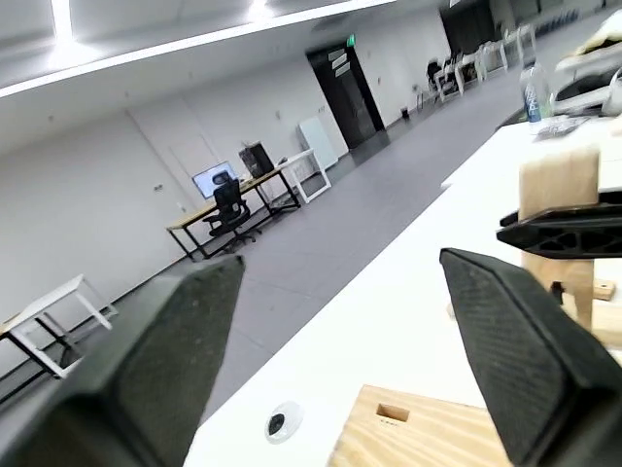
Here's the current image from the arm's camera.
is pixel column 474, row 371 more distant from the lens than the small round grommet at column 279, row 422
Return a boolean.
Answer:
false
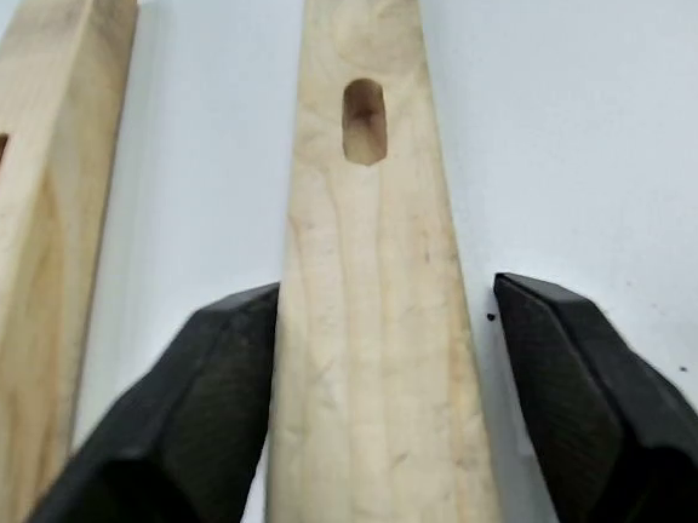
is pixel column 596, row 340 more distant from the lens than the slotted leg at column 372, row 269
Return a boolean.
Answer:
false
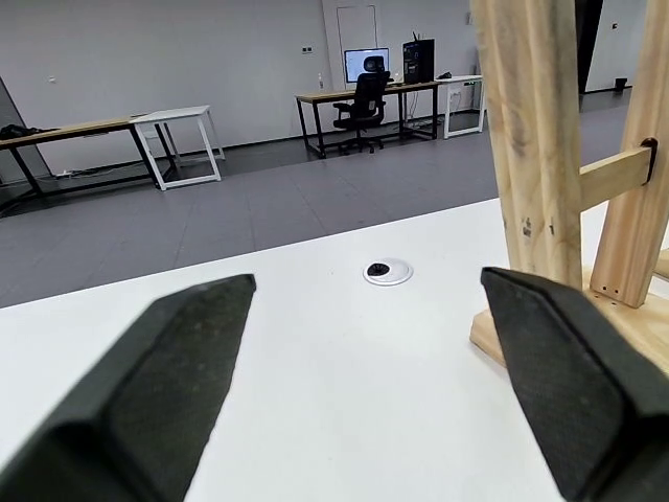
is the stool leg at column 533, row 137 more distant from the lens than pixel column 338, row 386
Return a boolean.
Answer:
false
